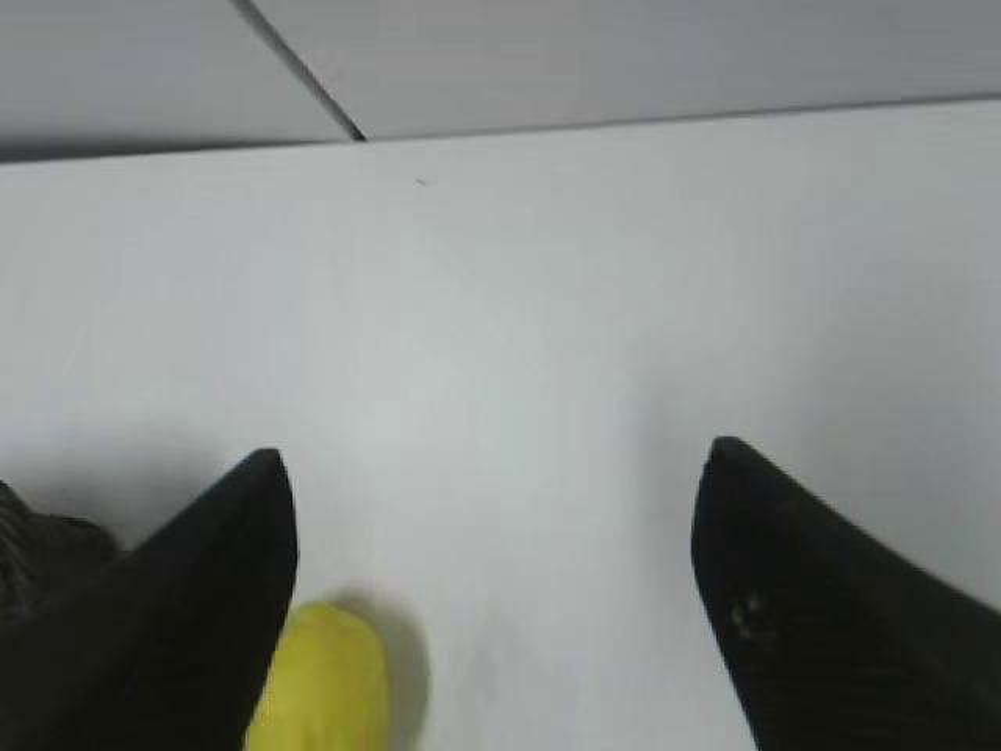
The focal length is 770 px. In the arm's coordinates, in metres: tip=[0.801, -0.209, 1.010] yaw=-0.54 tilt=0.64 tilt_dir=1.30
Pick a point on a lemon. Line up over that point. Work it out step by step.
Lemon: pixel (321, 689)
Going straight down, the gripper lands at: (587, 494)
Error right in the image ≈ -0.097 m
Error up in the image ≈ -0.070 m
Image right, in the arm's axes = (cos(yaw), sin(yaw)) = (cos(-0.54), sin(-0.54)) = (0.858, -0.514)
Image up, in the arm's axes = (-sin(yaw), cos(yaw)) = (0.514, 0.858)
Move = error right × image right + error up × image up = -0.097 × (0.858, -0.514) + (-0.070) × (0.514, 0.858) = (-0.119, -0.010) m
Goal = tip + move = (0.801, -0.209) + (-0.119, -0.010) = (0.682, -0.219) m
Distance to move = √((-0.119)² + (-0.010)²) = 0.119 m
Lined up to begin with (within 0.02 m)? 0.119 ≥ 0.02, so no
